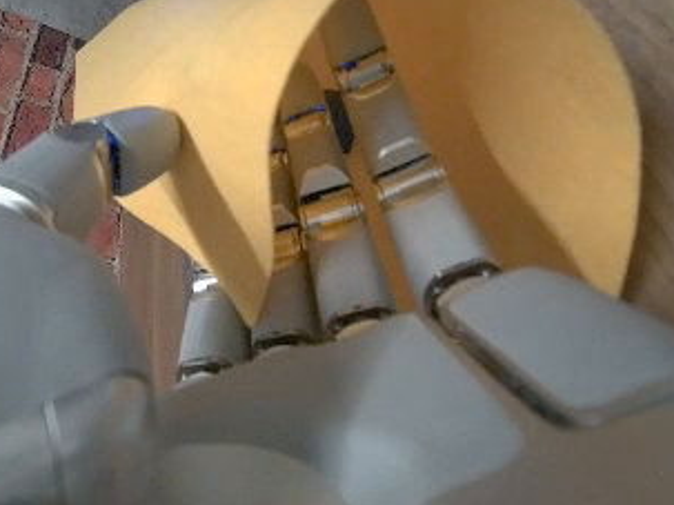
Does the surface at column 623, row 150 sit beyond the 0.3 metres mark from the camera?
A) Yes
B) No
B
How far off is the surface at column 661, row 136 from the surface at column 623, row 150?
0.018 metres
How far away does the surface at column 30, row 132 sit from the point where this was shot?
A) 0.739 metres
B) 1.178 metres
A
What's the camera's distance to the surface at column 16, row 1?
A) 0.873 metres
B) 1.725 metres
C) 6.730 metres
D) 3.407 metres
A
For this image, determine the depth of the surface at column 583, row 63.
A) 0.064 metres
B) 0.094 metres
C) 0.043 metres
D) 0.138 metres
D
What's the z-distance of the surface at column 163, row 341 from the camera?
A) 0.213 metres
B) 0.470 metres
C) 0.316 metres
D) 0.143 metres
B
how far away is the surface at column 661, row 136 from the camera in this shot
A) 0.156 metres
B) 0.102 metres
A
